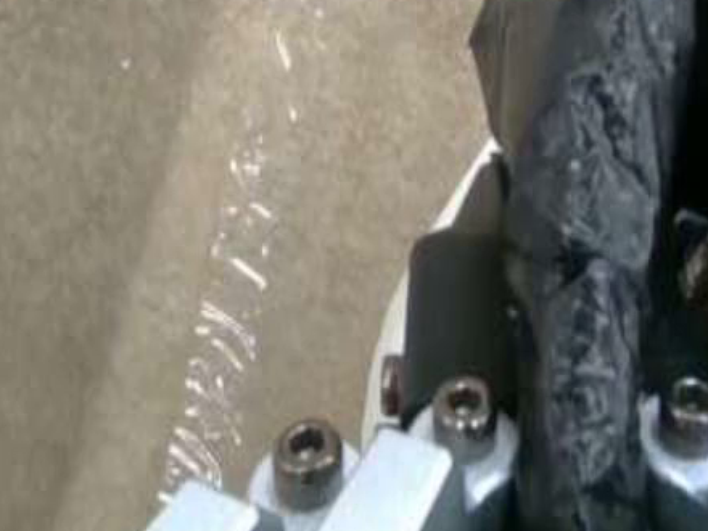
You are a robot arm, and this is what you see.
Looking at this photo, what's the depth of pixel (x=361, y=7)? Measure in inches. About 23.6 inches from the camera.
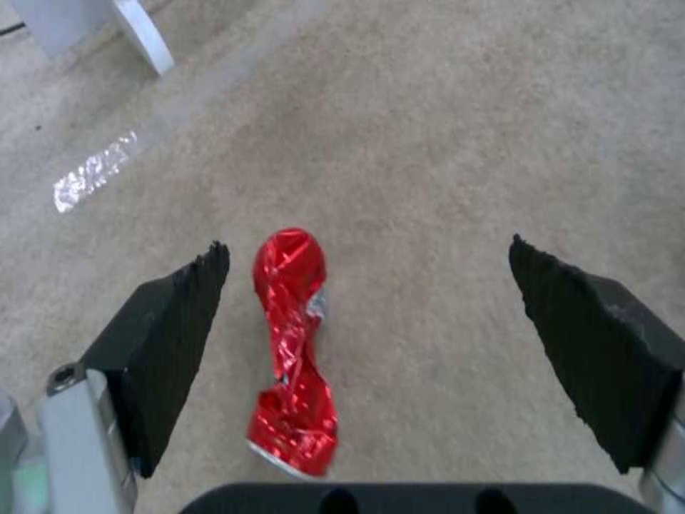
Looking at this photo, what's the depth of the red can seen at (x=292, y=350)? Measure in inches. About 8.2 inches from the camera.
